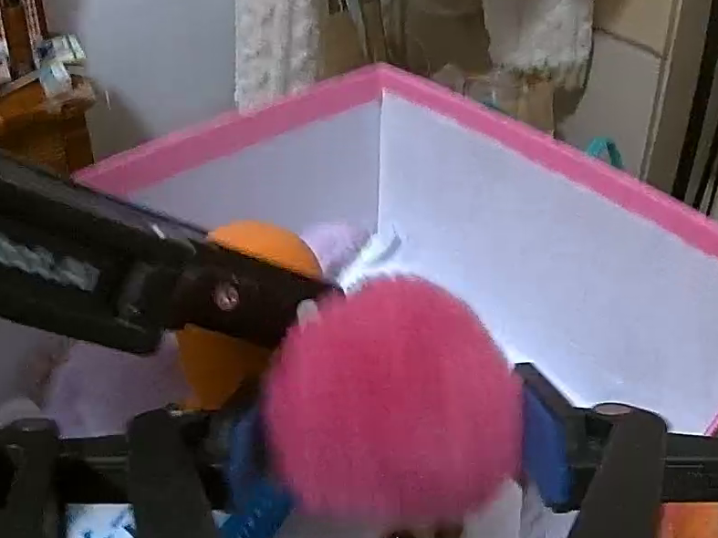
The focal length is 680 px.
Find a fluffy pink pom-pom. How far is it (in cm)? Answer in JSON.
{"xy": [392, 400], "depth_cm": 11.8}
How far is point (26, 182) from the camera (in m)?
0.088
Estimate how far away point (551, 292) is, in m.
0.278
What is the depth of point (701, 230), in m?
0.213
